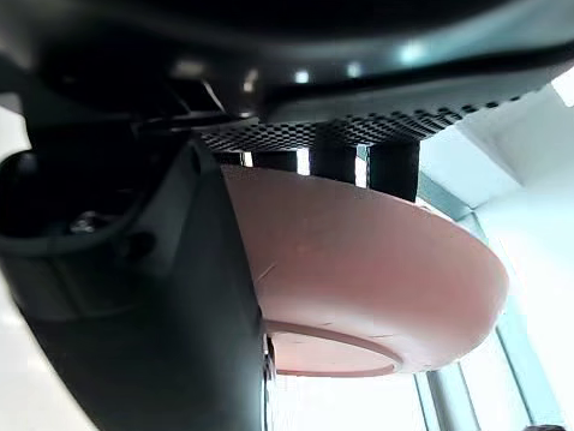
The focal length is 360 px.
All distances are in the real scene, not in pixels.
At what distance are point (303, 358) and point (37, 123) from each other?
0.489 ft

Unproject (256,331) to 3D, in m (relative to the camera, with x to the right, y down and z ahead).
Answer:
(-0.006, 0.025, 0.075)

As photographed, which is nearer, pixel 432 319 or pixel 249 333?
pixel 249 333

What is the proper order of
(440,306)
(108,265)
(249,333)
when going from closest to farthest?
(108,265)
(249,333)
(440,306)

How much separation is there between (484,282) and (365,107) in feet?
0.22

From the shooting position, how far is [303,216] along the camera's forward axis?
0.08 m

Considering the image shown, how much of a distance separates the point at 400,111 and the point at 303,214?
0.03 meters

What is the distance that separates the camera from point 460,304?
95mm

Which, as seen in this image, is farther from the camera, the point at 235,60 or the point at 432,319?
the point at 432,319

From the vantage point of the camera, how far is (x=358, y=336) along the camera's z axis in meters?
0.09

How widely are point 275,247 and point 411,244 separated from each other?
0.03 meters

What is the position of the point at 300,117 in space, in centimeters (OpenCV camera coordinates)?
(0.2, -1.6, 6.1)

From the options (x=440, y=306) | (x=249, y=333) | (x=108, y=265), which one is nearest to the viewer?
(x=108, y=265)

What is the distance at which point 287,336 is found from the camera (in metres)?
0.11

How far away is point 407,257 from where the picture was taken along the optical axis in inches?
3.38

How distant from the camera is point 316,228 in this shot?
3.21 inches

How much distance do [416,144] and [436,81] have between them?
5.2 centimetres

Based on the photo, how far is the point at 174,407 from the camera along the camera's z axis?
0.195ft

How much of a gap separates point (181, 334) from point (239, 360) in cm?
1.7

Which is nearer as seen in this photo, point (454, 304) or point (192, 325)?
point (192, 325)

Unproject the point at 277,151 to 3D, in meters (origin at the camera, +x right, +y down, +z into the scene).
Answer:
(-0.002, -0.018, 0.104)

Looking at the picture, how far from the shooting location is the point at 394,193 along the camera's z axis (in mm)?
107

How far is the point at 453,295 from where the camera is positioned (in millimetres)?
93
